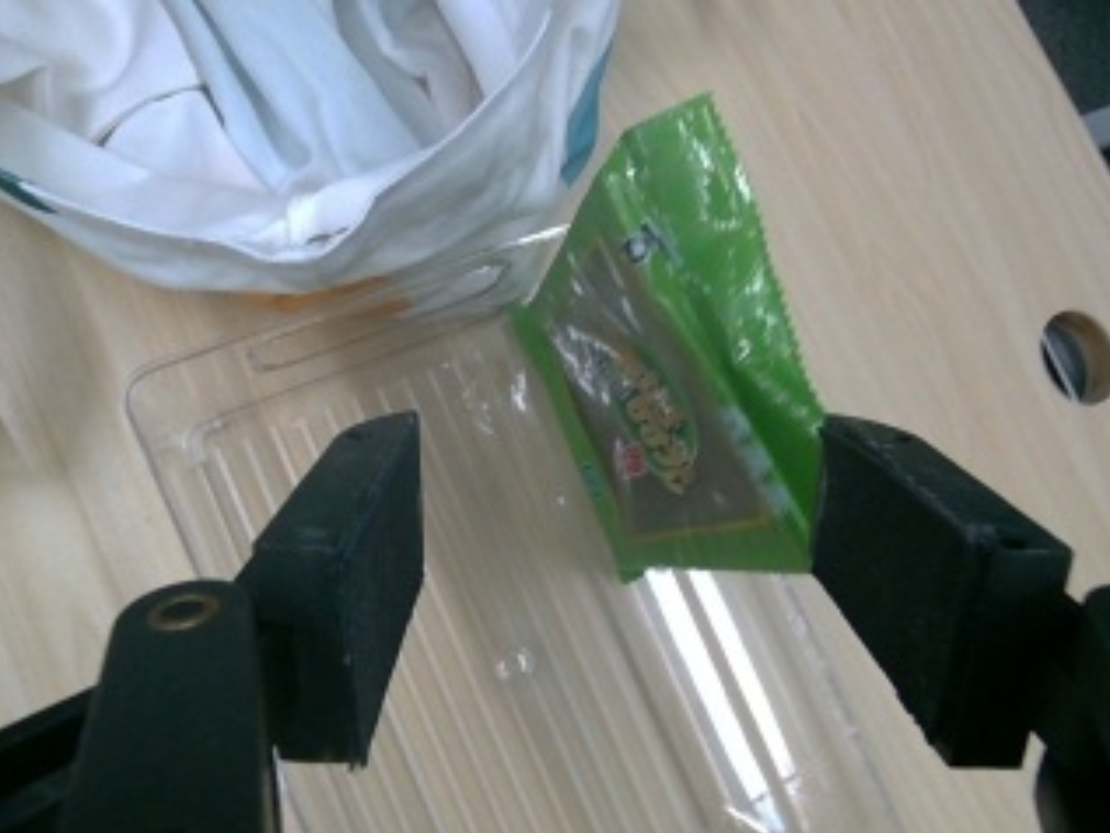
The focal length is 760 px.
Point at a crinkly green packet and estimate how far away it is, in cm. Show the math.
Position in the image: (653, 323)
Opposite edges: (603, 165), (733, 569)
Size in the image = sqrt((733 - 603)^2 + (569 - 165)^2) = 424 px
True size: about 11.1 cm
Depth = focal length * true size / size in the image = 760 * 11.1 / 424 = 19.9 cm
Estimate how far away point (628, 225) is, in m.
0.18
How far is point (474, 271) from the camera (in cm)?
27.6
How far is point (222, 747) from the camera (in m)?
0.05
